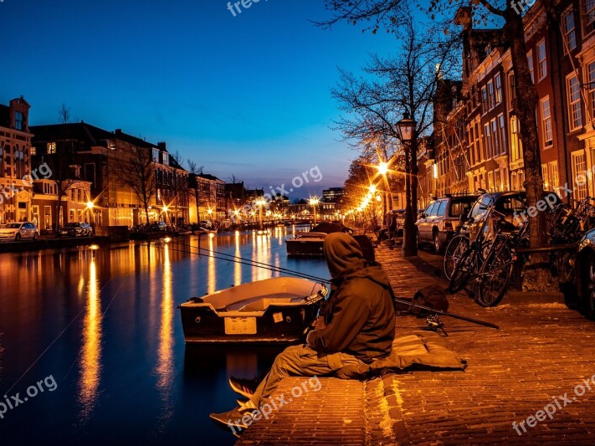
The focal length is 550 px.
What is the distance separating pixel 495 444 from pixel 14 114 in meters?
65.8

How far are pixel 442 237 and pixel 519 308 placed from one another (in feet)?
34.8

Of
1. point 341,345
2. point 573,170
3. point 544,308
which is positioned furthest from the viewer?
point 573,170

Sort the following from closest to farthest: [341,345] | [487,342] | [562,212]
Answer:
[341,345] → [487,342] → [562,212]

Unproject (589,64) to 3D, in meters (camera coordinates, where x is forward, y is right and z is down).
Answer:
(22.43, 11.95, -6.47)

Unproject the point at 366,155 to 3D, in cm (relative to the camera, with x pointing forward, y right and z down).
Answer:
(3207, 407, -397)

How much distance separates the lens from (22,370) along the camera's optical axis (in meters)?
7.33

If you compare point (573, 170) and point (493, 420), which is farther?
point (573, 170)

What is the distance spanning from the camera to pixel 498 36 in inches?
464

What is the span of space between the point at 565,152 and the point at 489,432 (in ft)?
80.9

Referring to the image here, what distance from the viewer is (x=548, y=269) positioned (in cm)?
928

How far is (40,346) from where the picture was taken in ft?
28.5

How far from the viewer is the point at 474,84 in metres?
41.6

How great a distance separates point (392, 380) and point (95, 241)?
45.1m

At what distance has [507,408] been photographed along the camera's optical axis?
4.25 meters

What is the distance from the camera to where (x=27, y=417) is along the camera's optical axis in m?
5.76

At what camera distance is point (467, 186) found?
47.1 m

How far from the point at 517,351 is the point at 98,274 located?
54.2 ft

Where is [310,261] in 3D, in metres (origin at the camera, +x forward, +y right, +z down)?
(24.67, 0.57, 1.74)

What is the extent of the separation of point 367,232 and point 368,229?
188 centimetres

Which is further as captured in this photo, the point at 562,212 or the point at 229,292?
the point at 562,212

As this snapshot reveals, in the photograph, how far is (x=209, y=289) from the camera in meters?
15.0

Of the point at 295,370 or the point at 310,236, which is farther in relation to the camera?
the point at 310,236
